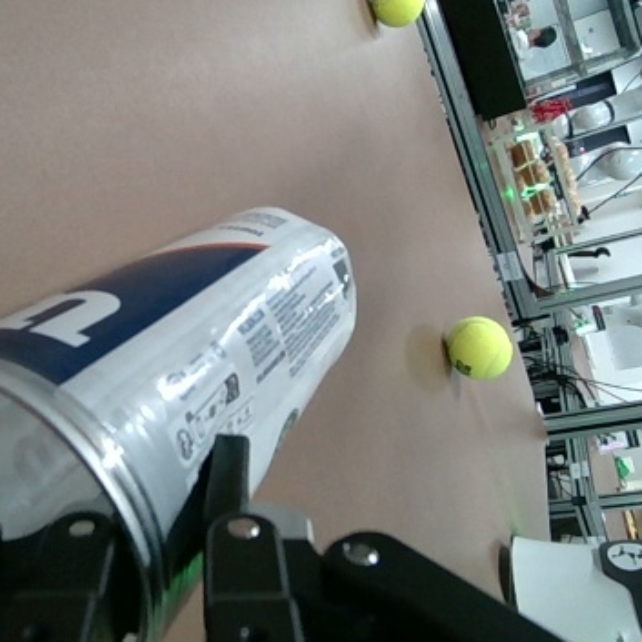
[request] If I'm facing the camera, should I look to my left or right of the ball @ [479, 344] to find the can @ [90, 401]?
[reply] right
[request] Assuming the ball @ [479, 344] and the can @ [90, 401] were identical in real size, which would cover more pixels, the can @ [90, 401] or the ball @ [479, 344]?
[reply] the can
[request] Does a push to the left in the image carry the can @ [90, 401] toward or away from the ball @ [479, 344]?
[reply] away from
